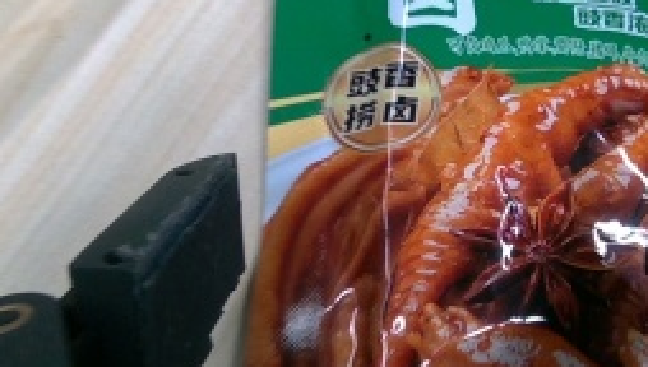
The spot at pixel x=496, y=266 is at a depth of 10.2 cm.
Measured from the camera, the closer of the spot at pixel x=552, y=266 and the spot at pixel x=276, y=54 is the spot at pixel x=552, y=266.
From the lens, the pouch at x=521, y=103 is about 11.5 cm away.
